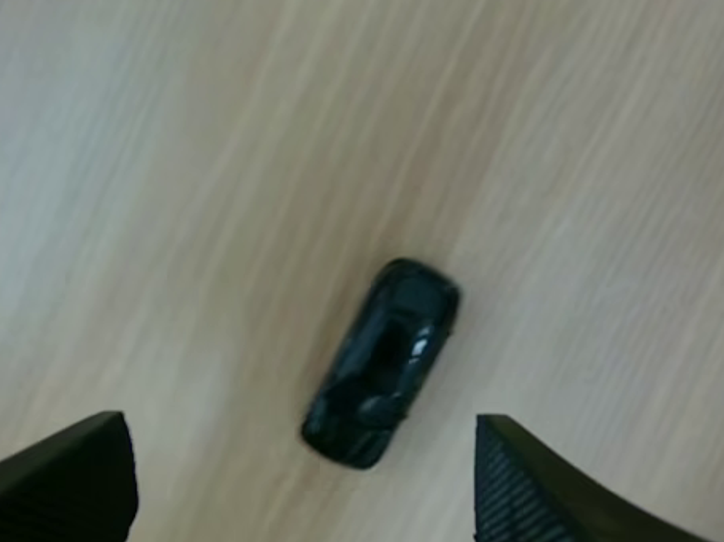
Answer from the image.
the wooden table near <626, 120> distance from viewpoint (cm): 19.7
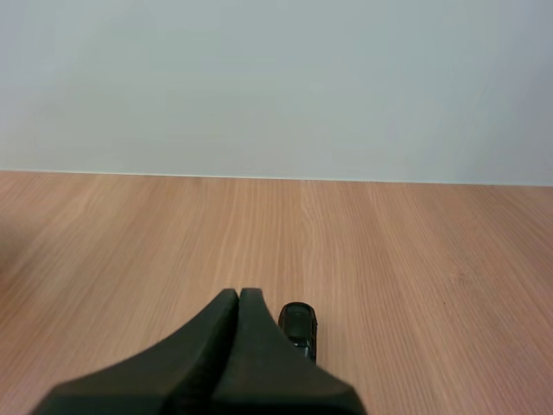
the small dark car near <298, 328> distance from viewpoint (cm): 22.9
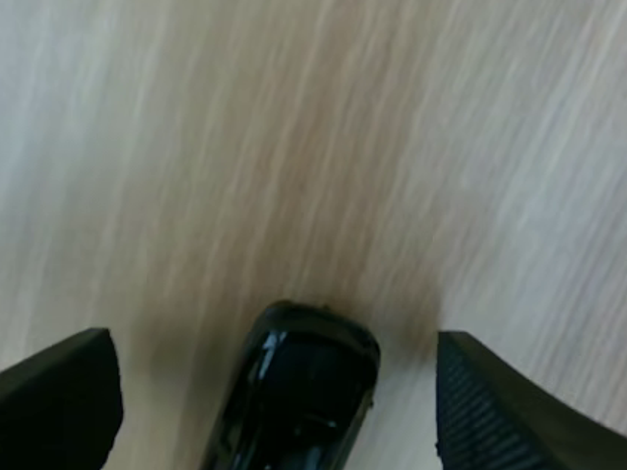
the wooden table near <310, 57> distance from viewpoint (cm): 11.5
